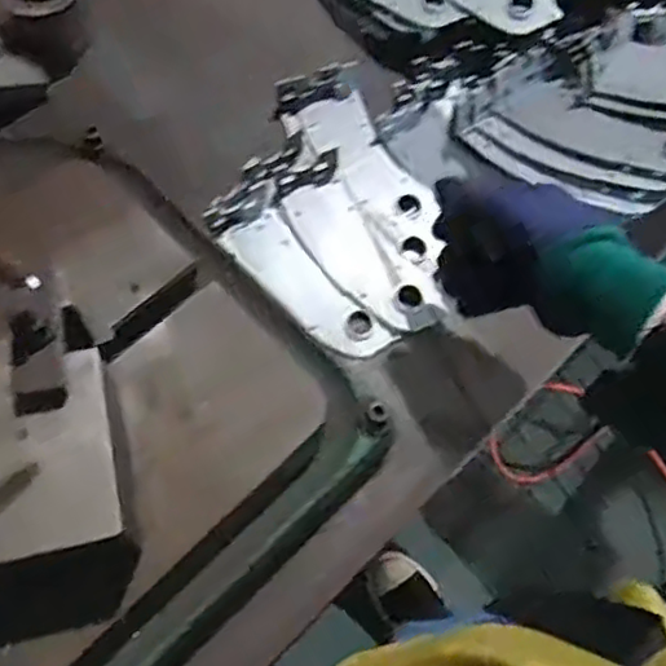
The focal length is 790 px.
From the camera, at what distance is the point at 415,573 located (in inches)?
49.54

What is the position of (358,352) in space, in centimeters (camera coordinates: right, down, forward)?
(2.1, 1.6, 65.7)

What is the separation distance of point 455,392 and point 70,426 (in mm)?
316

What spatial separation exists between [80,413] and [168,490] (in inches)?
3.99

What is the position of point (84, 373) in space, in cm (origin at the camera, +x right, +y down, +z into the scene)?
(-15.2, 2.4, 47.9)

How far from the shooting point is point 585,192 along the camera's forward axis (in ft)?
2.174

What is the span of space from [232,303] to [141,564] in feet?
0.649

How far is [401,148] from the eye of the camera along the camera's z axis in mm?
715

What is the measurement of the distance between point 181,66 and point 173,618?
1.832ft

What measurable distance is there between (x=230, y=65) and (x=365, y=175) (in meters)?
0.222

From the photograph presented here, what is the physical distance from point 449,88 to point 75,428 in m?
0.456

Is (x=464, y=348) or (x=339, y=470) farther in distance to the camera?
(x=464, y=348)

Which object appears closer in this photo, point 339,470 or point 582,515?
point 339,470

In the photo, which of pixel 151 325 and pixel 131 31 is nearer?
pixel 151 325

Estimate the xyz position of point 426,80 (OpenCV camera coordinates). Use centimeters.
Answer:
(8.5, -23.2, 71.8)

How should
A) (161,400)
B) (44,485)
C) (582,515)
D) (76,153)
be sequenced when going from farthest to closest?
(582,515)
(76,153)
(161,400)
(44,485)

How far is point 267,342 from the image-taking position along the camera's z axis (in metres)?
0.598

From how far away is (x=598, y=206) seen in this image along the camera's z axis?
0.658 metres

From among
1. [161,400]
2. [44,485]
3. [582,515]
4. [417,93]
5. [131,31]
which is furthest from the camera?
[582,515]

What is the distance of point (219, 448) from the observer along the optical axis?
570 mm

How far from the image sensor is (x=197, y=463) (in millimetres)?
562

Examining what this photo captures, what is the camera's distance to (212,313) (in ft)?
1.947

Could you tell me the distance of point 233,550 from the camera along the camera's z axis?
0.555 meters
